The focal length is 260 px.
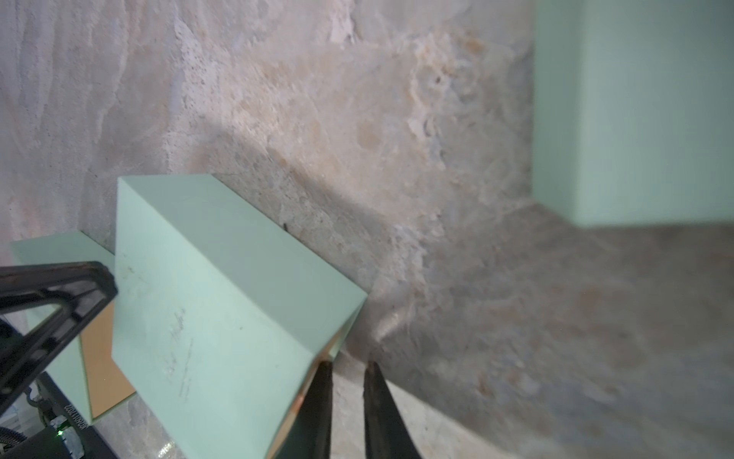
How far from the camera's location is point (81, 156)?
0.178 m

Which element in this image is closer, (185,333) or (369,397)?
(369,397)

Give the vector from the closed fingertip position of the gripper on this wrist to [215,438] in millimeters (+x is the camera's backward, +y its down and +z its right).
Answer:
(-4, 25, -53)

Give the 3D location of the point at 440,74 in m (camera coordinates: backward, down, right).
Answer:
(-0.073, -0.041, 0.025)

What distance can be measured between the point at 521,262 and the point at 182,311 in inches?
4.49

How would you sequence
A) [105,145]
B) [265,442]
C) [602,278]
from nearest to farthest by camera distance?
[602,278], [265,442], [105,145]

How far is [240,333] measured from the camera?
0.082 metres

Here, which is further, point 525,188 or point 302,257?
point 302,257

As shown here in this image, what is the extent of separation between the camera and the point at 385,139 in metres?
0.083

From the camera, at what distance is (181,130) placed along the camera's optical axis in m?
0.127

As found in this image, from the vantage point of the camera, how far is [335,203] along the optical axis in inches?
3.78

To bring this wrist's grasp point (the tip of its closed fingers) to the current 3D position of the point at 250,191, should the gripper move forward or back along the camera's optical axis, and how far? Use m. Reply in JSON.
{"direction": "forward", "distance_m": 0.020}

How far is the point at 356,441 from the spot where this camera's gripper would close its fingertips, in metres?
0.040

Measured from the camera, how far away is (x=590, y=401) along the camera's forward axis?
0.071 meters

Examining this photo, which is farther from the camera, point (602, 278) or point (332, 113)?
point (332, 113)

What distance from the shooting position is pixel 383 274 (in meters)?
0.092

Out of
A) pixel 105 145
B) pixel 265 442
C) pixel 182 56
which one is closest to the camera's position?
pixel 265 442

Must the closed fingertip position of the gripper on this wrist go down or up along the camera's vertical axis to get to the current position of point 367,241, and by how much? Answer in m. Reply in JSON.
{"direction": "up", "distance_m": 0.047}

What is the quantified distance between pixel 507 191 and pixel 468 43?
0.038 m

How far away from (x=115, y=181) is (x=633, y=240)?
24.4 cm

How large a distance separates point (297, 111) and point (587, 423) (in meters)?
0.129

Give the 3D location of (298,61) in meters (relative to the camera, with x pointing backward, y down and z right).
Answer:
(-0.092, -0.056, -0.019)

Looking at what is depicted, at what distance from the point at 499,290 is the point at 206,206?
10.8cm

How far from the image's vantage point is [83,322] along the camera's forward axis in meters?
0.109

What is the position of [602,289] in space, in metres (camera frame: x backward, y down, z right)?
(-0.065, 0.014, 0.064)

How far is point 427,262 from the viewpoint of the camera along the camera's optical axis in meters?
0.084
